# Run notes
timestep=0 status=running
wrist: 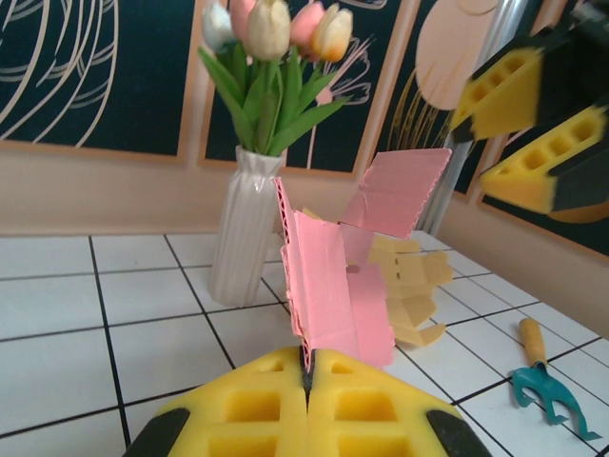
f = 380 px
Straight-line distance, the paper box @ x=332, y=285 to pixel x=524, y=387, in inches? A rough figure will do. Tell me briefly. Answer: approx 16 inches
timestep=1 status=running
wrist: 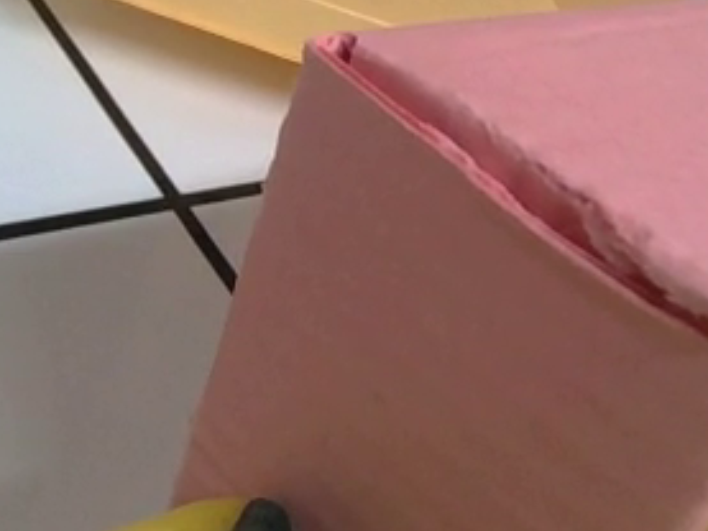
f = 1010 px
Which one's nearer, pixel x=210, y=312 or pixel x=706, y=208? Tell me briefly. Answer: Going with pixel x=706, y=208.
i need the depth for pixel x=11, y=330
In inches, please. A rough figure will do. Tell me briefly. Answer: Approximately 7 inches.
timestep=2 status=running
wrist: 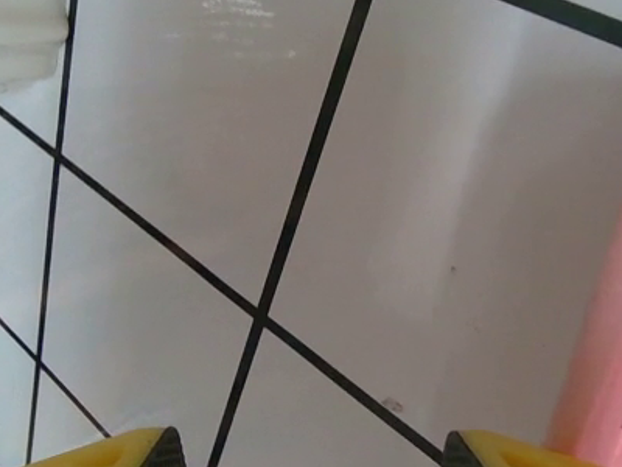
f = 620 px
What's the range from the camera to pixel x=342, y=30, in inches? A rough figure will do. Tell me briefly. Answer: Pixel x=342, y=30 sits about 5 inches away.
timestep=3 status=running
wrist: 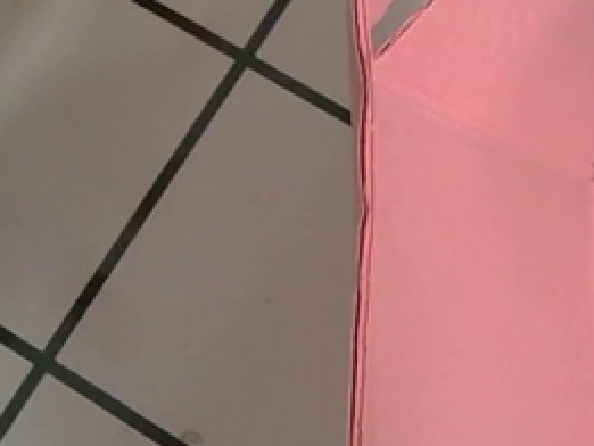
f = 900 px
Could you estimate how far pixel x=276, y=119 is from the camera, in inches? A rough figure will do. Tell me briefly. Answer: Roughly 10 inches.
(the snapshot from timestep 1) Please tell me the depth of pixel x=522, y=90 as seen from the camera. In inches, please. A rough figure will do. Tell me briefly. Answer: Approximately 3 inches.
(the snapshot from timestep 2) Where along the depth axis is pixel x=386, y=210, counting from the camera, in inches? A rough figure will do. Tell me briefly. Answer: About 6 inches from the camera.
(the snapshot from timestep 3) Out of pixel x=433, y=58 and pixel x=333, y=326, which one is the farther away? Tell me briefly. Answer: The more distant is pixel x=333, y=326.
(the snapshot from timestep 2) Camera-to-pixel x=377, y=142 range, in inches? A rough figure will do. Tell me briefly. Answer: Around 5 inches.
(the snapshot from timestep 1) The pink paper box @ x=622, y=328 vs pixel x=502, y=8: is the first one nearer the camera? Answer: Yes
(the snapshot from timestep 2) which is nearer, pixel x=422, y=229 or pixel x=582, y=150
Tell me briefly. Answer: Pixel x=582, y=150 is in front.
